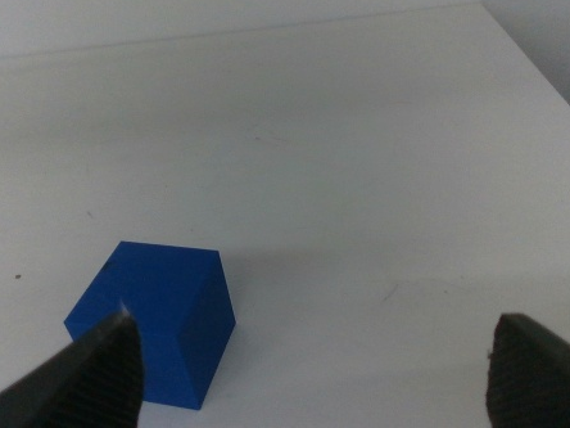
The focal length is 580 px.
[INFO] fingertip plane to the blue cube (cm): 11.7
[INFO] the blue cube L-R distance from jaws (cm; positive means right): -5.8
